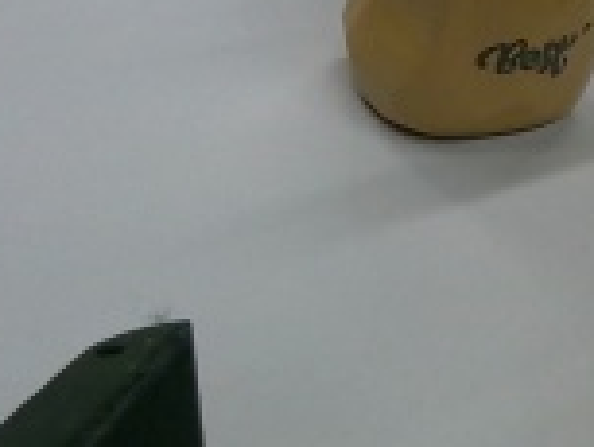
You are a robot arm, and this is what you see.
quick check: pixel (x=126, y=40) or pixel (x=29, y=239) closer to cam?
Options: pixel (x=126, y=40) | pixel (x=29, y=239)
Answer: pixel (x=29, y=239)
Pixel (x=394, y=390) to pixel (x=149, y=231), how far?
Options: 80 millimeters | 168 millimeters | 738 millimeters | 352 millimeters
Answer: 80 millimeters
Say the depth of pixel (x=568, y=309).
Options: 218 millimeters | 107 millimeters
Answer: 218 millimeters
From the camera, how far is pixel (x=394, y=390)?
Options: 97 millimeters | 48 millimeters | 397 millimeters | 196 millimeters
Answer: 196 millimeters
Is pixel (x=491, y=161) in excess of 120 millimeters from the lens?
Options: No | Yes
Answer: Yes
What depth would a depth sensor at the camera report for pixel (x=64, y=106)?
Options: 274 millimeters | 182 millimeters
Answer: 274 millimeters
